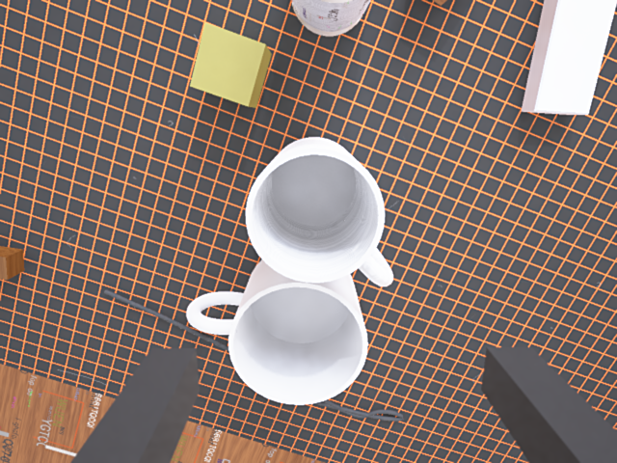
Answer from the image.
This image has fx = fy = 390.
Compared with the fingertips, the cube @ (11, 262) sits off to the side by 0.243 m to the left.
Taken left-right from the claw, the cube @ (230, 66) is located 0.058 m to the left.
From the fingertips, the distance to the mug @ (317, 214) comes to 0.194 m.
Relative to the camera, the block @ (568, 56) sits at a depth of 0.256 m.
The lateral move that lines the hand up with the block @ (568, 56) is 0.162 m to the right.
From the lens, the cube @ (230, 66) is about 0.242 m away.
